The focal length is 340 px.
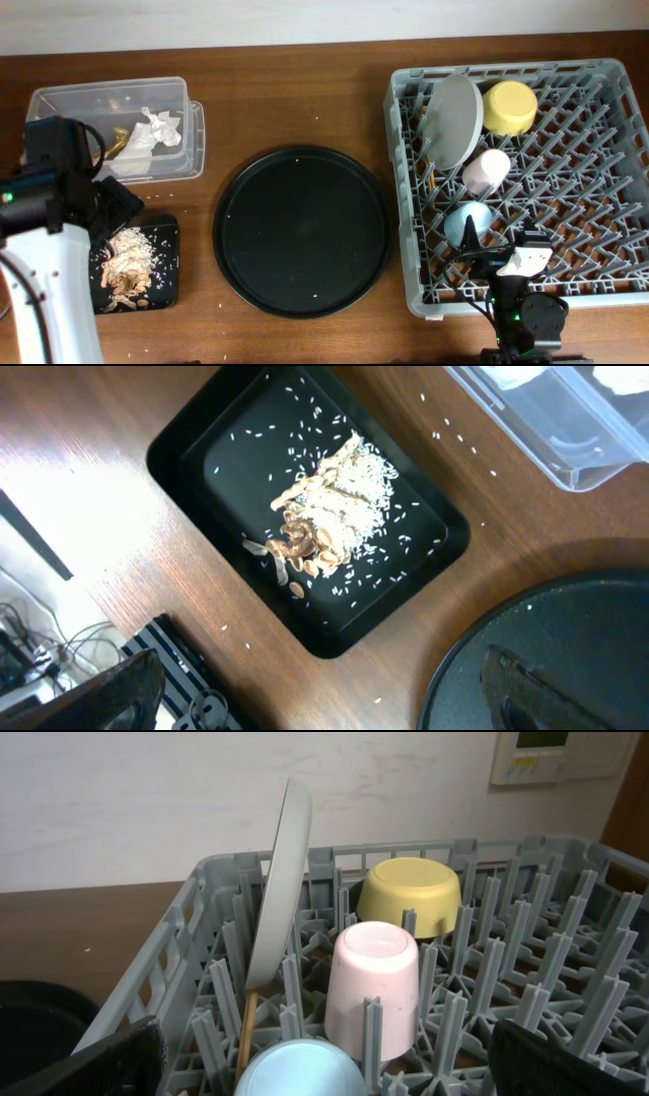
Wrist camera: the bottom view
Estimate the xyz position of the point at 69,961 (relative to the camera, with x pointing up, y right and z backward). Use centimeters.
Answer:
(-6.0, -32.3, -42.7)

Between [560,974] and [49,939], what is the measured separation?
2.109ft

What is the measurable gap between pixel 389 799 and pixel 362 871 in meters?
0.199

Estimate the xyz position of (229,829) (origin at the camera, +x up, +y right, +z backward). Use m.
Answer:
(0.146, -0.164, -0.583)

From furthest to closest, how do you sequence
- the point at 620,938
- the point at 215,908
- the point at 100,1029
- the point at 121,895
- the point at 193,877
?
the point at 121,895 → the point at 215,908 → the point at 193,877 → the point at 620,938 → the point at 100,1029

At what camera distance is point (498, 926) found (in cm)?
42.4

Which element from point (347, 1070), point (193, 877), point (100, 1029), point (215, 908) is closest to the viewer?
point (347, 1070)

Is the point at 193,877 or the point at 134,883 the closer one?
the point at 193,877

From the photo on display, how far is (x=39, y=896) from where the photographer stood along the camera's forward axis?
1.965 ft

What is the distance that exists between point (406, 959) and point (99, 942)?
42.8cm

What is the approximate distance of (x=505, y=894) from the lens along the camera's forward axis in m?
0.445

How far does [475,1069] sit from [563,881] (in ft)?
1.117

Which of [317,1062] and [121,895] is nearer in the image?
[317,1062]

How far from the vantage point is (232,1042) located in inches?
11.26

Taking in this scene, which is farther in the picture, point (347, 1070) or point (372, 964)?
point (372, 964)

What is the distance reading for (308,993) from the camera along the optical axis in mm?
336

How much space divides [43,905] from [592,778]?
3.311 ft

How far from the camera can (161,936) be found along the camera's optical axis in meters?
0.280

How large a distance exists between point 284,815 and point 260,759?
0.360 metres

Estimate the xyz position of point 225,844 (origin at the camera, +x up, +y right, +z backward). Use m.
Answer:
(0.123, -0.174, -0.594)

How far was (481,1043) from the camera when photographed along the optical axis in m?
0.283

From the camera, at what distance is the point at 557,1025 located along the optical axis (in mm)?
283

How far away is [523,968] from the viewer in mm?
365
